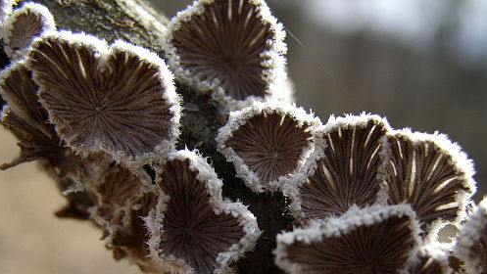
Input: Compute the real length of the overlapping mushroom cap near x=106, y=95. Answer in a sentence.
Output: In the real world, the longest dimension of the overlapping mushroom cap near x=106, y=95 is about 0.021 m.
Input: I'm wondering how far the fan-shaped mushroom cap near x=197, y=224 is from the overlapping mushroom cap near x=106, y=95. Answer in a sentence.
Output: The estimated distance from the fan-shaped mushroom cap near x=197, y=224 to the overlapping mushroom cap near x=106, y=95 is 0.019 m.
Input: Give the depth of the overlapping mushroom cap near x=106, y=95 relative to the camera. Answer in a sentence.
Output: The camera depth at the overlapping mushroom cap near x=106, y=95 is 0.088 m.
